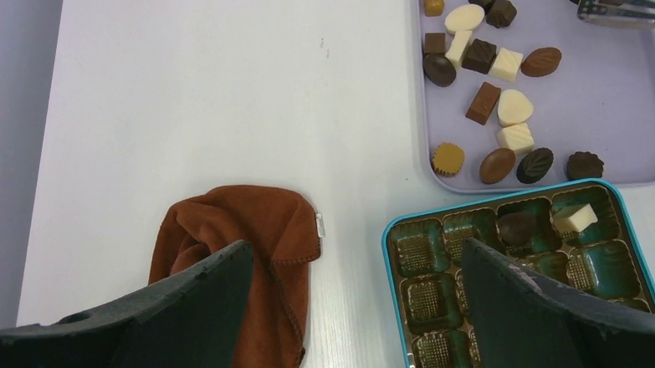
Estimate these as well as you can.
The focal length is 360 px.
Input: Which thirds line could the purple tray at <601, 115> reach without crossing the centre of the frame: right or left?
Output: Right.
Input: If you faced the camera, which of your ears, left or right, would be farther from the purple tray at <601, 115>?
Output: Right.
